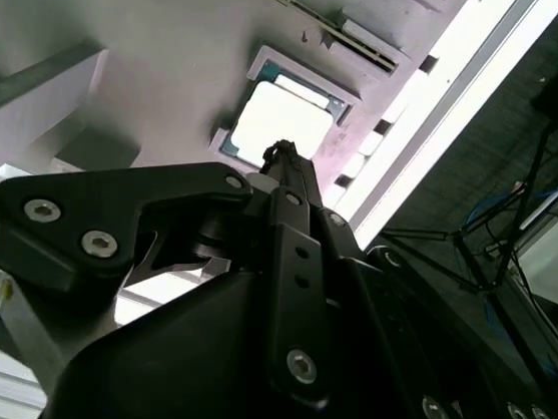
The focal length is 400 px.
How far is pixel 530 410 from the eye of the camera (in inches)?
3.40

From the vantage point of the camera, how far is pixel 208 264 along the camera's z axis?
0.115 meters

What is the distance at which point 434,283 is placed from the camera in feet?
4.675

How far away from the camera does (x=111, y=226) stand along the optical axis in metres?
0.080

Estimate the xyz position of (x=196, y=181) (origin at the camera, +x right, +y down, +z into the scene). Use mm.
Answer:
(-23, -8, 108)

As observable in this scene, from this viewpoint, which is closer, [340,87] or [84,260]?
[84,260]

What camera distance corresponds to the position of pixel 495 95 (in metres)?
1.054

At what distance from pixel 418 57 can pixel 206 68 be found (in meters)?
0.107

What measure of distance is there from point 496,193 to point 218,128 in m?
1.236

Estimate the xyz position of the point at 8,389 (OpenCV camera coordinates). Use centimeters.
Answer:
(-25.9, 17.2, 37.0)

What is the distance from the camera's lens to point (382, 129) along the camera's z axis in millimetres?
228

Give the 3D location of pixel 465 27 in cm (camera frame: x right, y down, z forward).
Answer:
(9.2, -9.0, 19.6)

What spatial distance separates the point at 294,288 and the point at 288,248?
0.046ft

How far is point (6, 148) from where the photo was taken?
0.456ft

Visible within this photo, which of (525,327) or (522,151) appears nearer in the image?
(525,327)

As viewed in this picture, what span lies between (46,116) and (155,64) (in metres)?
0.062

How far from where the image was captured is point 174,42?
19.3cm

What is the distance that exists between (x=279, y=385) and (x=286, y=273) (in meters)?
0.029

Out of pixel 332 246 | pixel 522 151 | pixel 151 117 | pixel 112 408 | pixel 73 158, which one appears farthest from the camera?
pixel 522 151

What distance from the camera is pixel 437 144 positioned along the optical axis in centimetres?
23.2

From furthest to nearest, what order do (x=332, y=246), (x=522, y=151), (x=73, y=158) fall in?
(x=522, y=151), (x=73, y=158), (x=332, y=246)

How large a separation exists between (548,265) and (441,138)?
1.238m

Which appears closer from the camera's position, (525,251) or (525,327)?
(525,327)
